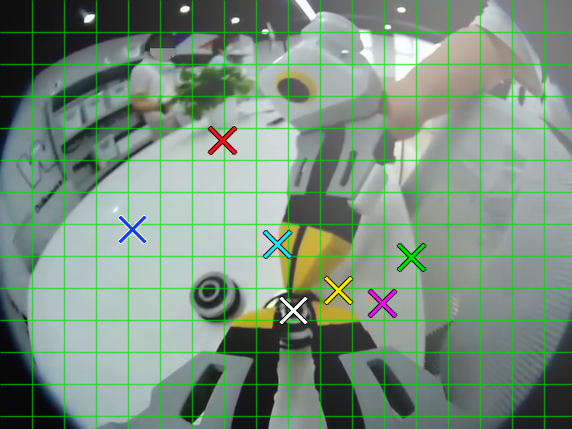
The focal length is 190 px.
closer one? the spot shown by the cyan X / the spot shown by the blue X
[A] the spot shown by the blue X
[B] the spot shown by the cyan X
B
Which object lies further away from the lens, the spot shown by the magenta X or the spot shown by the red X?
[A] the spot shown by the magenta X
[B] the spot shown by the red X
B
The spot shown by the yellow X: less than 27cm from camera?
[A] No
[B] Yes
B
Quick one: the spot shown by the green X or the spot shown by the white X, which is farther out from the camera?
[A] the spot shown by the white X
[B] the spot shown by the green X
B
